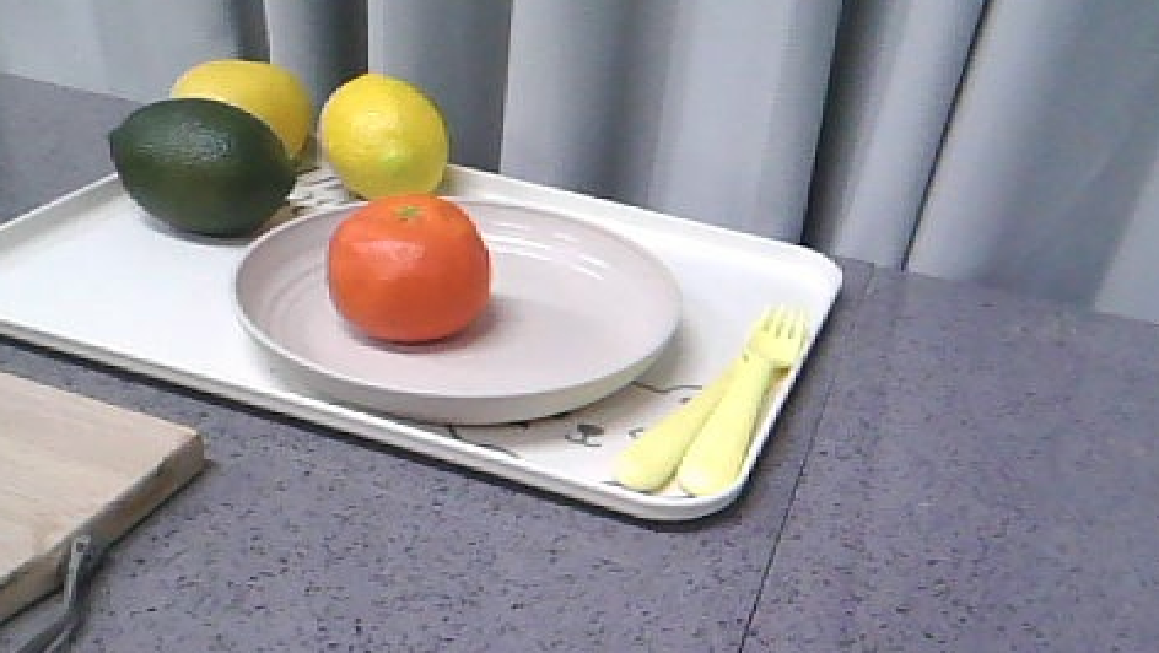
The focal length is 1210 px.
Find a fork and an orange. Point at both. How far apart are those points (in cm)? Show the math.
Fork: pixel (710, 465), depth ≈ 46.9 cm
Orange: pixel (406, 256), depth ≈ 50.6 cm
Gap across the image ≈ 15.2 cm
Depth gap = 50.6 - 46.9 = 3.7 cm
Straight-line distance = √(gap across the image² + depth gap²) = √(15.2² + 3.7²) = 15.6 cm
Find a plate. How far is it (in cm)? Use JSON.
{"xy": [580, 317], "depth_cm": 58.5}
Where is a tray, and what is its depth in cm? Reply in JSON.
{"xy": [84, 278], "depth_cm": 56.8}
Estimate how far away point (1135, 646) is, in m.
0.425
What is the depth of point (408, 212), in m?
0.518
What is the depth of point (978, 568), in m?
0.454
